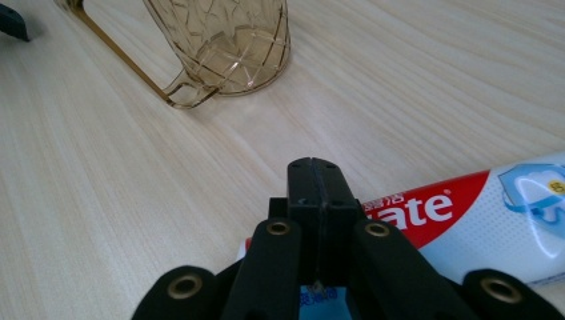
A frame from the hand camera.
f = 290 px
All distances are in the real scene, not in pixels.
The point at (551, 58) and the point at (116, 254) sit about 26 cm from each other.
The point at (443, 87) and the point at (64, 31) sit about 30 cm from each other.
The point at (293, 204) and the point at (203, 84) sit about 13 cm from each other.
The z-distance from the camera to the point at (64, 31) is 24 cm.
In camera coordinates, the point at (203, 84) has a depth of 18 cm.
